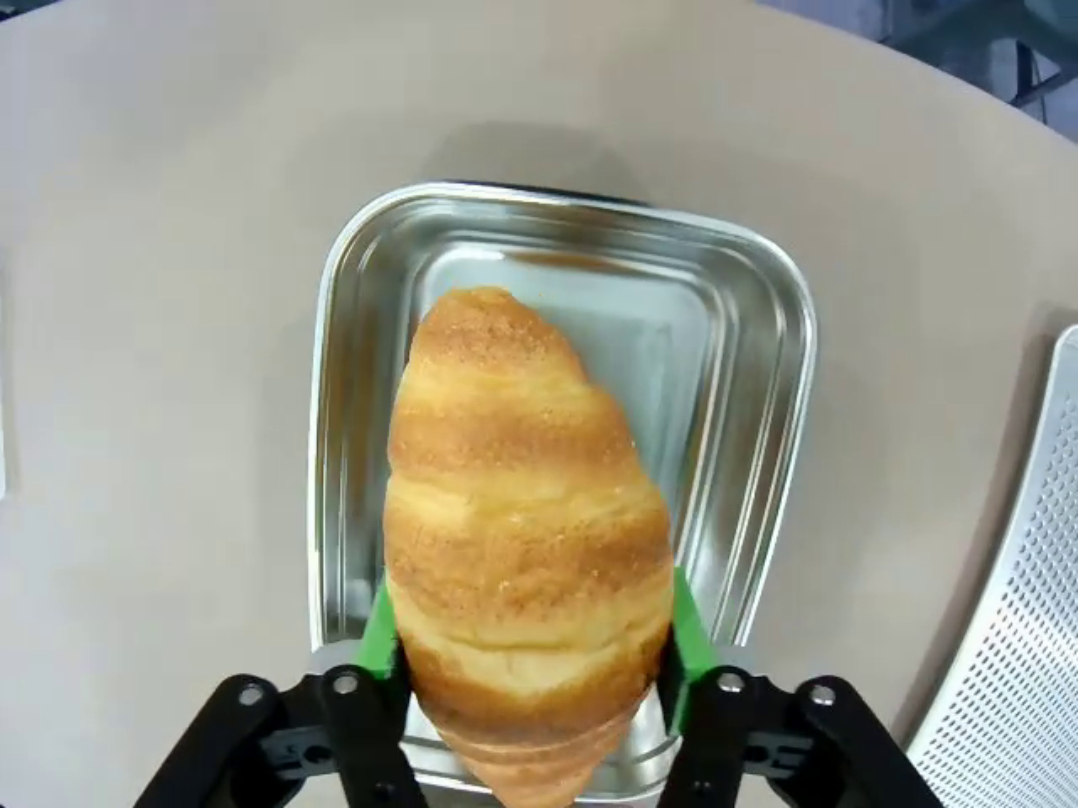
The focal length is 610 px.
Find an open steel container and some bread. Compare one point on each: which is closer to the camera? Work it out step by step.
Open steel container: pixel (741, 371), depth ≈ 18.6 cm
Bread: pixel (526, 539), depth ≈ 9.9 cm
Comparison: 9.9 < 18.6
Closer: bread
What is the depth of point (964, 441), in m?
0.204
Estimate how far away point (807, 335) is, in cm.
14.3
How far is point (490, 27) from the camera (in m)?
0.175
